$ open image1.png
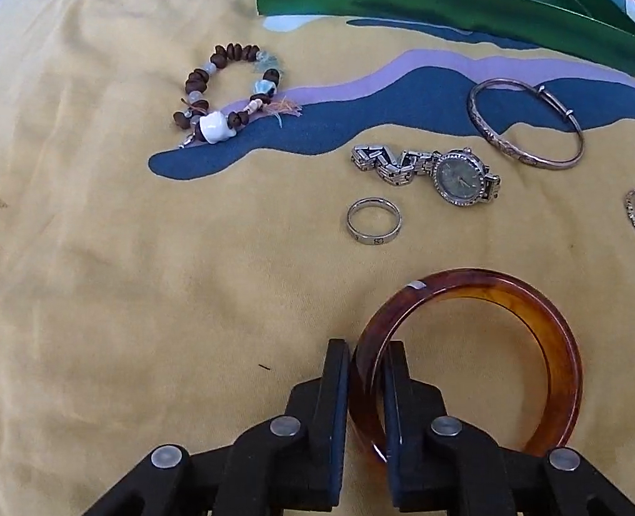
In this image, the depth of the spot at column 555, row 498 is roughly 2.0 inches.
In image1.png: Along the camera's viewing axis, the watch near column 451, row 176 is 5.9 inches out.
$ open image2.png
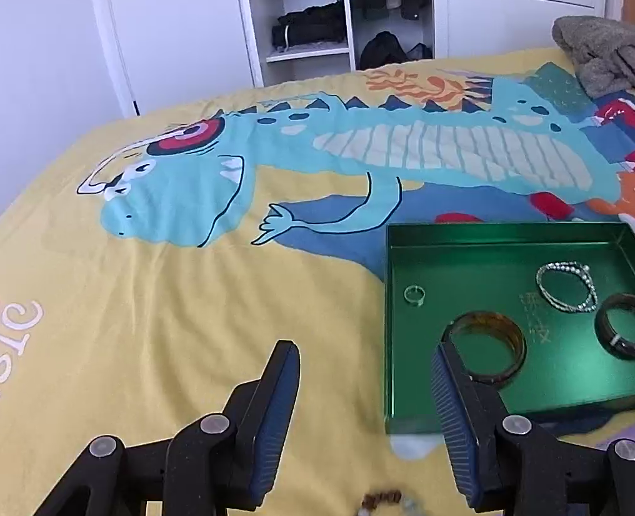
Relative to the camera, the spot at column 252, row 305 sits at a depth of 15.5 inches.
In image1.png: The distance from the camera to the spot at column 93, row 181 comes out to 6.5 inches.
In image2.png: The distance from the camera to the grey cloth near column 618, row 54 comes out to 20.8 inches.
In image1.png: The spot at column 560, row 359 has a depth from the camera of 4.2 inches.
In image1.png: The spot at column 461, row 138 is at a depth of 6.4 inches.
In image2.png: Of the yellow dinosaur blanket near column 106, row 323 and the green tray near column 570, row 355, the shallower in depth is the green tray.
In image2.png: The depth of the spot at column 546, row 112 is 25.6 inches.
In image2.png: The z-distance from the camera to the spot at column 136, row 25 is 70.8 inches.
